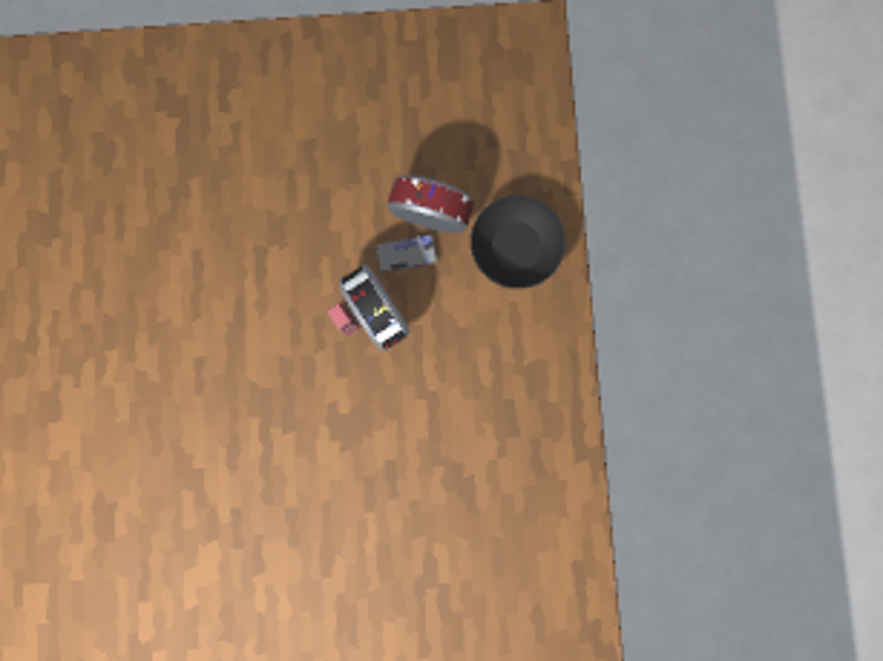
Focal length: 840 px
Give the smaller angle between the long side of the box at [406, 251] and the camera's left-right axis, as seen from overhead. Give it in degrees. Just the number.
10
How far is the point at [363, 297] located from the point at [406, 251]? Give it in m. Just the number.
0.098
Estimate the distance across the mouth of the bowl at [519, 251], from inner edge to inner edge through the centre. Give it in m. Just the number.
0.095
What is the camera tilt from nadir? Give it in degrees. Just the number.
5
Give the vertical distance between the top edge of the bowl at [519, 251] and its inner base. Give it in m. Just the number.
0.030
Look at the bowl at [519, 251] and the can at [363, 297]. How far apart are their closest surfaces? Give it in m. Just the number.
0.093
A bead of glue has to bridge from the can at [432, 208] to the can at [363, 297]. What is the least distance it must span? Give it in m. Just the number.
0.061
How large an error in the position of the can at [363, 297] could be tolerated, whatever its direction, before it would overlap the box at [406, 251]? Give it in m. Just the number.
0.010
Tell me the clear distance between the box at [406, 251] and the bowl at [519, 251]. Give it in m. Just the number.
0.041
